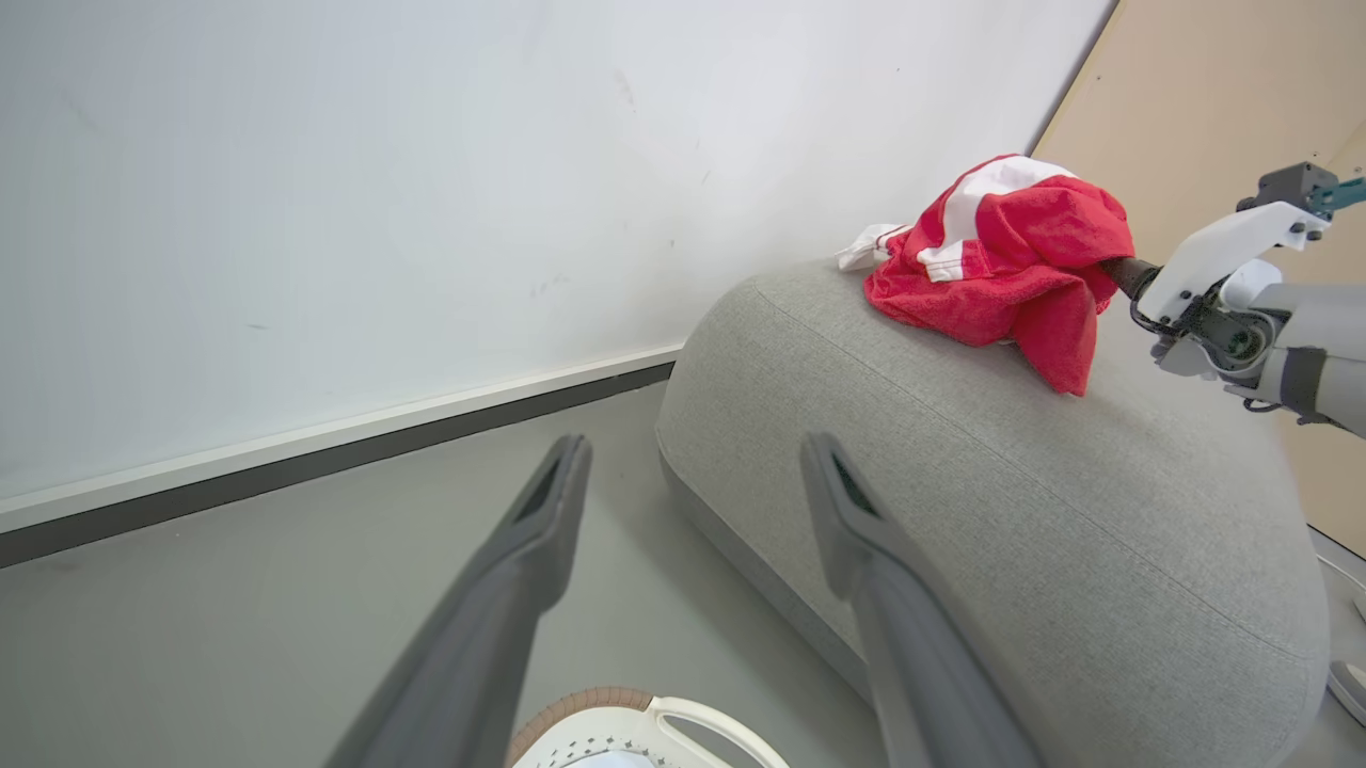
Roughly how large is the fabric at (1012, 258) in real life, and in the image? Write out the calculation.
True span ≈ 16.5 cm
Endpoints: (920, 217), (1108, 301)
Span in the image = √((1108 − 920)² + (301 − 217)²) = 206 px
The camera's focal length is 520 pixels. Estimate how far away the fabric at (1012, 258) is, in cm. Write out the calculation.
Depth = focal length × true span / span in the image = 520 × 16.5 / 206 = 41.7 cm
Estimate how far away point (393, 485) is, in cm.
58.7
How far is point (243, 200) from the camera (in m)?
0.385
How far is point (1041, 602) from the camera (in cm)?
35.2
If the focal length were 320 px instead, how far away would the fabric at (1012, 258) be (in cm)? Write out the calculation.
Depth = focal length × true span / span in the image = 320 × 16.5 / 206 = 25.6 cm
